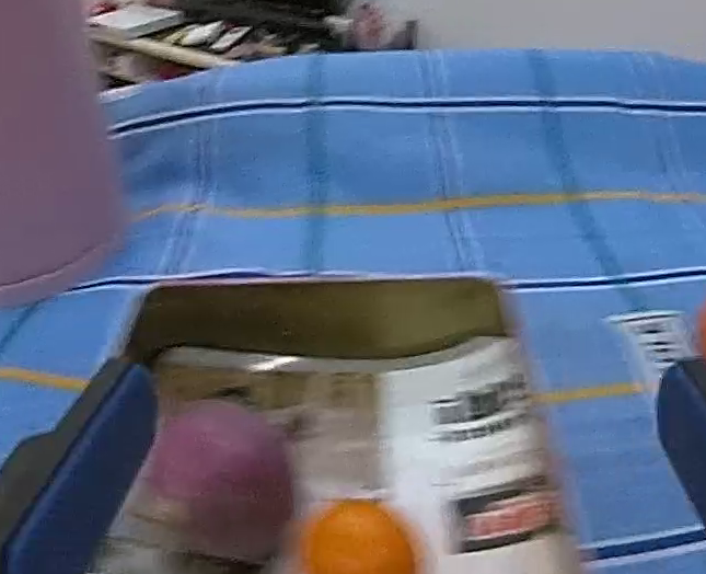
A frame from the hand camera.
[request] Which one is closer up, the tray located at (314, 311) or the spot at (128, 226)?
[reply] The tray located at (314, 311)
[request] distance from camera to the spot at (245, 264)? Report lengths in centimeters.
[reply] 35.3 cm
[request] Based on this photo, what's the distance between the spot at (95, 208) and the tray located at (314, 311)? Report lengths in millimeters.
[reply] 159 mm
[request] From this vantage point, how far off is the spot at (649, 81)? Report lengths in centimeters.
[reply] 42.9 cm
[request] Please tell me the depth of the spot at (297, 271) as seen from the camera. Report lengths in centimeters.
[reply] 34.6 cm
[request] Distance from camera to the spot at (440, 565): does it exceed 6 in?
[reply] Yes
